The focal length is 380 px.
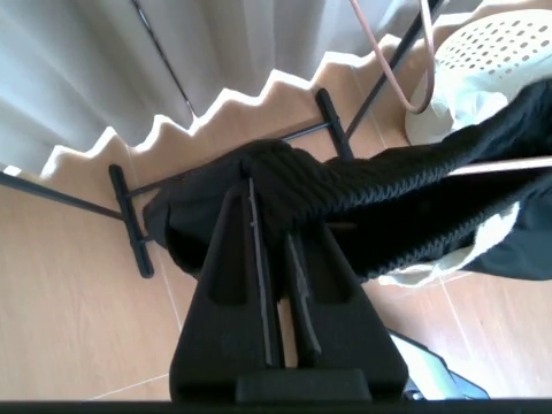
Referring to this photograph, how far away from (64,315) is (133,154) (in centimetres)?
58.5

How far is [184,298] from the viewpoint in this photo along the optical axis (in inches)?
46.76

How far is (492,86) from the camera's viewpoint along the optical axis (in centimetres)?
123.9

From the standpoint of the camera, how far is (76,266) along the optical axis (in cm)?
119.0

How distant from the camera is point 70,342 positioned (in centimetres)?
116.4

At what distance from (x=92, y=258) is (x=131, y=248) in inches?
5.62

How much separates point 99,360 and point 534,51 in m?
1.584

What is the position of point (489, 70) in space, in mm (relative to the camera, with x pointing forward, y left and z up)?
(1209, -644, 416)

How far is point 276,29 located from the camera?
984 millimetres

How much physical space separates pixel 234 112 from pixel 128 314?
75.5cm

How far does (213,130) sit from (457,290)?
3.114 ft

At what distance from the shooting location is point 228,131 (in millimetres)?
1247

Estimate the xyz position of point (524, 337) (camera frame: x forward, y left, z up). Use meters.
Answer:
(1.252, -0.774, -0.410)

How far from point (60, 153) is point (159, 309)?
0.628 meters

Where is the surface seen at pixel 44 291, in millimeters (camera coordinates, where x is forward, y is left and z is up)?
(1180, 779, -285)

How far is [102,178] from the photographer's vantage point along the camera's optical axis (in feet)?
3.995

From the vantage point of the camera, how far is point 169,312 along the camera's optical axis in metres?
1.182

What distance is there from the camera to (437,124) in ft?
3.261
